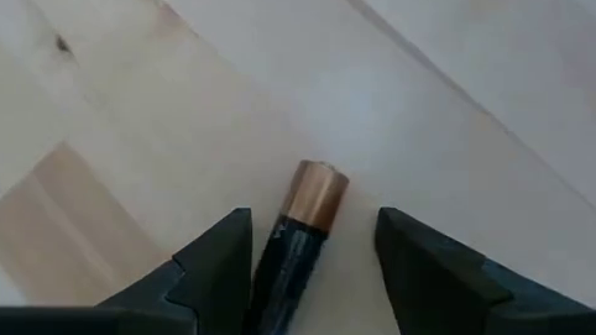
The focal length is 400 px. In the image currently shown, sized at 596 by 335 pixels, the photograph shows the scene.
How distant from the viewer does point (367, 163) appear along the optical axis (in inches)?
4.60

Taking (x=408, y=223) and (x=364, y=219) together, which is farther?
(x=364, y=219)

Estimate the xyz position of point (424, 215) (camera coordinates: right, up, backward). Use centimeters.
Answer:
(3.5, -1.3, -11.5)

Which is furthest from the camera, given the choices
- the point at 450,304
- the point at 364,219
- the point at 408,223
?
the point at 364,219

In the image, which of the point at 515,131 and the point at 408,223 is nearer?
the point at 408,223

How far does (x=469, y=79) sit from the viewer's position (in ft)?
0.391

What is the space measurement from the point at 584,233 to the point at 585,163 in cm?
1.9

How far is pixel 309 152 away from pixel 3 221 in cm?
9.6

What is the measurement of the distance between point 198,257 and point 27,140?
84 millimetres

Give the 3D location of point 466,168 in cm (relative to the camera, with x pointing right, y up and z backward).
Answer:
(4.7, 0.0, -11.6)

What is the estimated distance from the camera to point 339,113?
11.9 centimetres

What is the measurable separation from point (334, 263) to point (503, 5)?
3.60 inches

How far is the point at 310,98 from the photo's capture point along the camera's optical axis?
12.0cm

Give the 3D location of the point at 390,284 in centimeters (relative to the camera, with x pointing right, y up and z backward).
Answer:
(2.2, -2.8, -9.8)

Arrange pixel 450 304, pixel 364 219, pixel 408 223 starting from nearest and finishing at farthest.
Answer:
pixel 450 304 < pixel 408 223 < pixel 364 219

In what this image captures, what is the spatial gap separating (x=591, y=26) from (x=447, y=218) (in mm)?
71

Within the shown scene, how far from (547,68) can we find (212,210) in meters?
0.106

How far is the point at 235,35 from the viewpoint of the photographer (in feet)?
0.402

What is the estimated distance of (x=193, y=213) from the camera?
0.116 m

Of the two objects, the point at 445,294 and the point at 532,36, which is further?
the point at 532,36

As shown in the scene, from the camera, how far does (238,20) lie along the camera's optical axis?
0.404 feet

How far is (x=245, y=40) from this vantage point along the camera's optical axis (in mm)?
122

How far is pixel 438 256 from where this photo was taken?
3.01 inches
